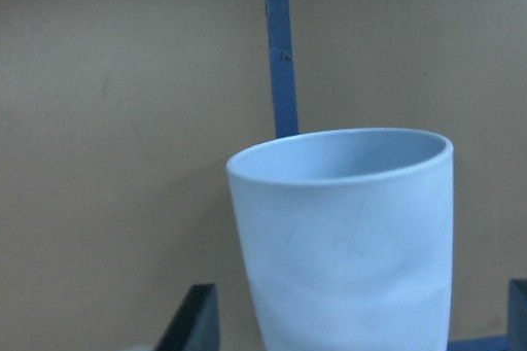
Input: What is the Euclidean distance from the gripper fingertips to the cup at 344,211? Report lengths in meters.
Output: ~0.029 m.
